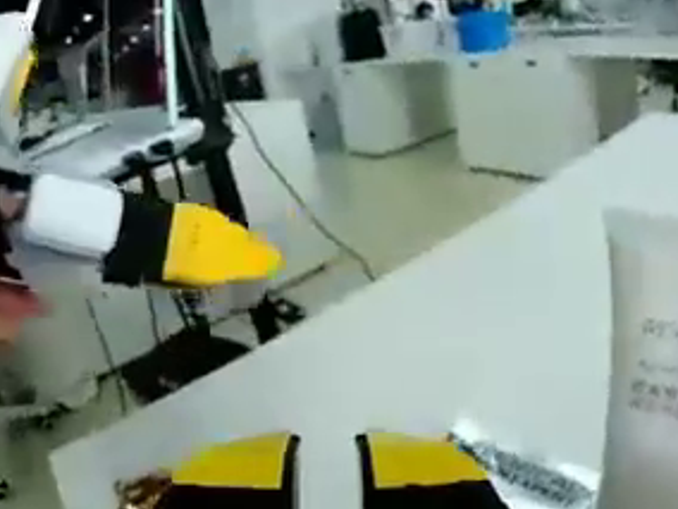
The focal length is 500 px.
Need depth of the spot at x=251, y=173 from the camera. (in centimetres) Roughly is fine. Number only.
208
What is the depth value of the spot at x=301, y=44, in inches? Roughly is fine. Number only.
156
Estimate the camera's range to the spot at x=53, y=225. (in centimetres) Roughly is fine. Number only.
15
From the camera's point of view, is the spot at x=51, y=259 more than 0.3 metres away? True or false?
False.
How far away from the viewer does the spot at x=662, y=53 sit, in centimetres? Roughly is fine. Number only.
186
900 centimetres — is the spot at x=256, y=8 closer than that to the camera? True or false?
True.
